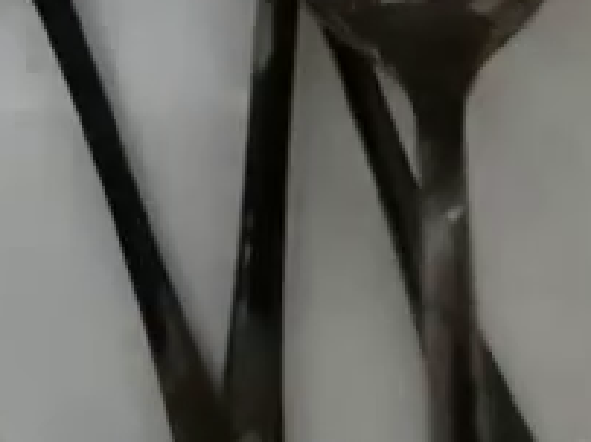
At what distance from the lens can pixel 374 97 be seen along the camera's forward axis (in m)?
0.13

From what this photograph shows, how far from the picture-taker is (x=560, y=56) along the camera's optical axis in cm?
14.0

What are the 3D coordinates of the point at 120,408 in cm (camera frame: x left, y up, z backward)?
(2.7, -3.0, -14.7)

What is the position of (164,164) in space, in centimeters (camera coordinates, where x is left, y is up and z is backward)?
(1.8, 0.8, -13.9)

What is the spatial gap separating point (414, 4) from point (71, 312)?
0.07m

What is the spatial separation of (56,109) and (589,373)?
0.302ft

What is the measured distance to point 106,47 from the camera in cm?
13.5

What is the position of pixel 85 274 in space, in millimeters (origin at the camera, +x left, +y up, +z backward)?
(31, -8, -143)

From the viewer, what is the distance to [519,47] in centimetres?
14.0

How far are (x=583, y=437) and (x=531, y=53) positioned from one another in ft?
0.21

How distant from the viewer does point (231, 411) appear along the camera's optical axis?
144 mm

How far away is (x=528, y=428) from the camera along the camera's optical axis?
0.497 ft

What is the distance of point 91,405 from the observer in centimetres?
14.7

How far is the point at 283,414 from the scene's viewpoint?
145 millimetres

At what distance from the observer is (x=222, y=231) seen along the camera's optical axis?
0.14 m

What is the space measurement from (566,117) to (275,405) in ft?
0.20
